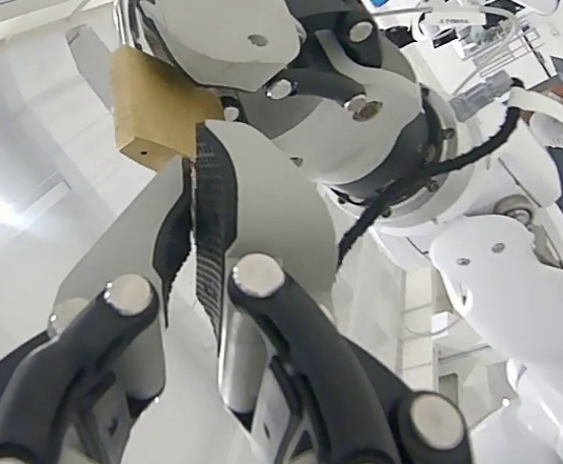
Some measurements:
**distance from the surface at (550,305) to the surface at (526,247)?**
Approx. 5.3 cm.

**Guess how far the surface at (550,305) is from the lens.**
Approx. 43.1 cm.

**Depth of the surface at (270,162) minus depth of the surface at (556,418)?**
Approx. -37.7 cm.

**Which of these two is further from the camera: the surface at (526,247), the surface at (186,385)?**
The surface at (186,385).

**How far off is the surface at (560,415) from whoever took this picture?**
Approx. 49.7 cm.

